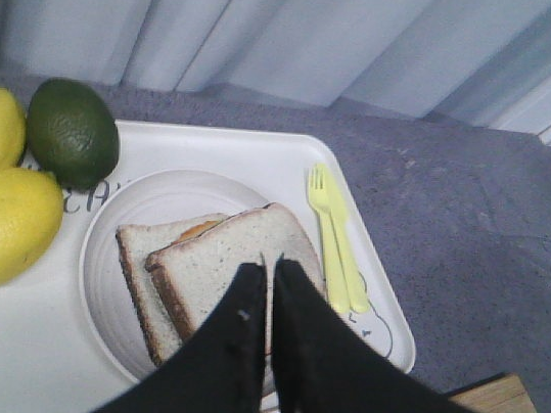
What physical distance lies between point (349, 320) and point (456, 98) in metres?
0.422

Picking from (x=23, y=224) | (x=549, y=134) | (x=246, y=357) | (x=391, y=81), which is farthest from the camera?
(x=549, y=134)

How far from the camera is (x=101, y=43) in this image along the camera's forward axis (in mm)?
409

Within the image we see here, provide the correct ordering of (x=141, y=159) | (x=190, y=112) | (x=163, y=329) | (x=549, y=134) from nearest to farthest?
1. (x=163, y=329)
2. (x=141, y=159)
3. (x=190, y=112)
4. (x=549, y=134)

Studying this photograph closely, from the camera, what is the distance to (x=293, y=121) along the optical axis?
22.42 inches

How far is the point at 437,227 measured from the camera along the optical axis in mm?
605

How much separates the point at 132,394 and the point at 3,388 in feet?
0.944

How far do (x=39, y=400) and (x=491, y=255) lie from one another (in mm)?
521

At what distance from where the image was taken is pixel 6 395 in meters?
0.302

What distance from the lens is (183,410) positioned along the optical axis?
6.3 cm

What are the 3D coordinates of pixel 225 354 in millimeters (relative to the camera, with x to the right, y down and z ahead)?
(-8, 23, 79)

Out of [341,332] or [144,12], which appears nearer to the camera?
[341,332]

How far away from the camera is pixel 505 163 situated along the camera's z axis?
0.773 meters

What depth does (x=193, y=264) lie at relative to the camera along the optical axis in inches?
13.47

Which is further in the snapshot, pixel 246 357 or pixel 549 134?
pixel 549 134

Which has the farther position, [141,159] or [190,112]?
[190,112]

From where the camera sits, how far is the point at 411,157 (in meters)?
0.654

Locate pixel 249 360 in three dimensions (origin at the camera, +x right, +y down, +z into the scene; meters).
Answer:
(-0.004, 0.024, 0.080)

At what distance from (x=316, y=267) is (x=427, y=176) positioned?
30.0cm

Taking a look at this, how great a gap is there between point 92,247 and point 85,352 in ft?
0.235

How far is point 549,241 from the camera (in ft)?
2.351

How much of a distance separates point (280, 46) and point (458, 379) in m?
0.389

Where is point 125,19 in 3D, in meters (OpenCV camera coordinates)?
(-0.120, -0.149, 0.393)
